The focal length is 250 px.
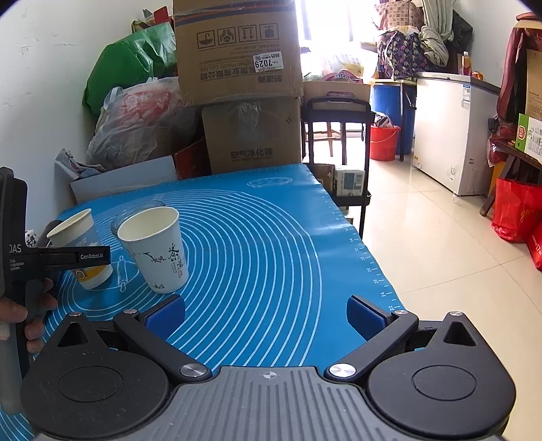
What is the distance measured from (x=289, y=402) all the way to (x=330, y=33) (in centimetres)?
335.9

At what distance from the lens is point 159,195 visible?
520mm

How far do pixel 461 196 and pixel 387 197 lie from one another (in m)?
0.613

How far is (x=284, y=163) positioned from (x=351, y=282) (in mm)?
452

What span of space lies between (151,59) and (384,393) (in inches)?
37.17

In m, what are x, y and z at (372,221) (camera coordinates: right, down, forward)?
(0.526, -0.085, 1.233)

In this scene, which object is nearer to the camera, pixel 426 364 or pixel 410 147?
pixel 426 364

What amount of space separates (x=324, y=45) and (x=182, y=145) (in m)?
0.525

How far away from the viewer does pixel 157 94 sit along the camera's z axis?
1.840 feet

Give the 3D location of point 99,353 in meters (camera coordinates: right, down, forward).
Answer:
(-0.049, 0.033, 0.055)

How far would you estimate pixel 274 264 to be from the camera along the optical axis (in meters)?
0.289

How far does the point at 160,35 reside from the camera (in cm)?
62.9

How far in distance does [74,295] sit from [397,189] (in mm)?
1741

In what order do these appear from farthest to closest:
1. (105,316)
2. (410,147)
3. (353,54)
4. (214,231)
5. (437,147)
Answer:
(410,147), (437,147), (353,54), (214,231), (105,316)

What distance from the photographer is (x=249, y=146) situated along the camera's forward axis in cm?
61.0

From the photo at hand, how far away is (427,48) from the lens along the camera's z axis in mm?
1264

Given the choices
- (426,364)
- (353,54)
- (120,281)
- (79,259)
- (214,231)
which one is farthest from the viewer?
(353,54)

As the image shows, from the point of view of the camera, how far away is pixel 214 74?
0.437 metres

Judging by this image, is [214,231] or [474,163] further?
[474,163]

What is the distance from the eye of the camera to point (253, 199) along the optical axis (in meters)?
0.445

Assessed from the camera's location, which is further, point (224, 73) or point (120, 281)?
point (224, 73)

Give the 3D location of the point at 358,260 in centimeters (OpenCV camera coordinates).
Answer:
(10.1, 2.6, 28.0)

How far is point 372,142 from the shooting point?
1980 millimetres
